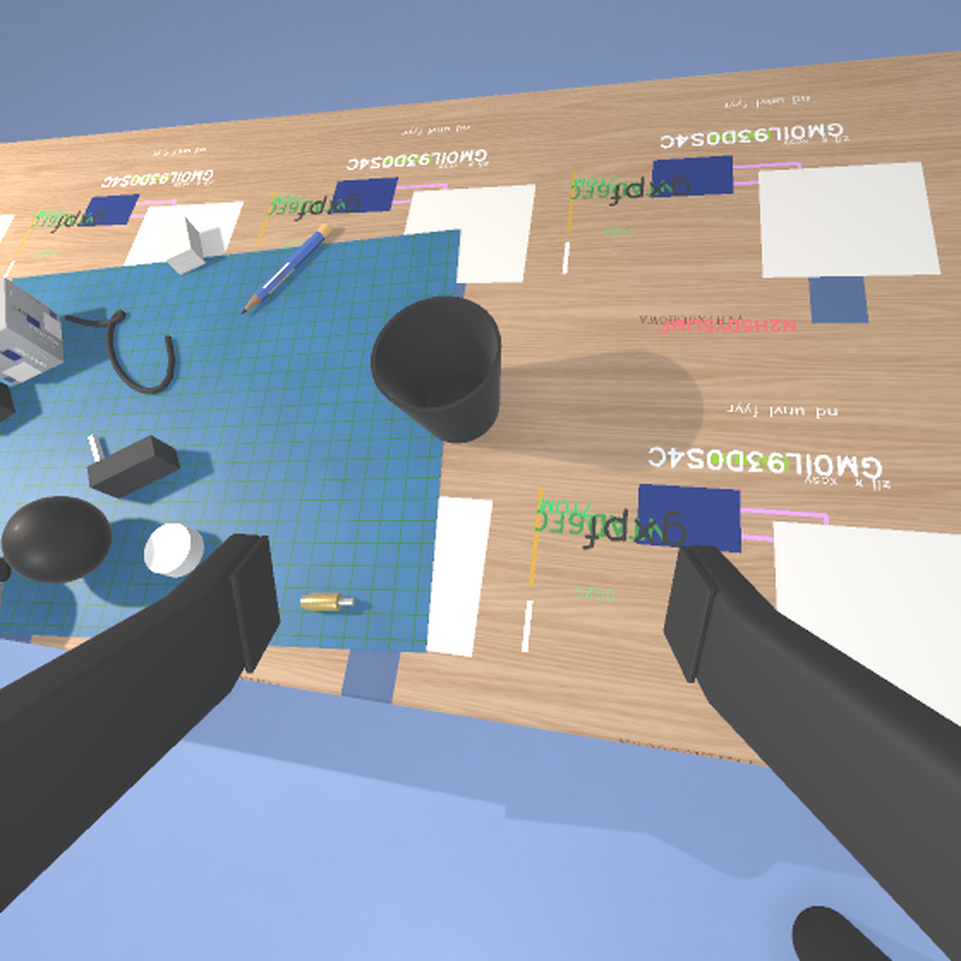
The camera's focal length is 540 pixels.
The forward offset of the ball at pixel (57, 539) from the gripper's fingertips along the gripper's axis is 0.238 metres.
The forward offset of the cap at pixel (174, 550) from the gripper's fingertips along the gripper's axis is 0.258 metres.
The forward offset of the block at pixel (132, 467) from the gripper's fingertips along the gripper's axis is 0.301 metres.
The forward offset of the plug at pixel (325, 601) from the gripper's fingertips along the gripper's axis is 0.215 metres.
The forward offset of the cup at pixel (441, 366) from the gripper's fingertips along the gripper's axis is 0.322 metres.
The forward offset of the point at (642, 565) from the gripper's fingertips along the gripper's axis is 0.208 metres.
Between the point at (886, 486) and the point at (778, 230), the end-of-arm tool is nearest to the point at (886, 486).
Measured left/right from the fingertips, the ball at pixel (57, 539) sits 0.301 metres to the left.
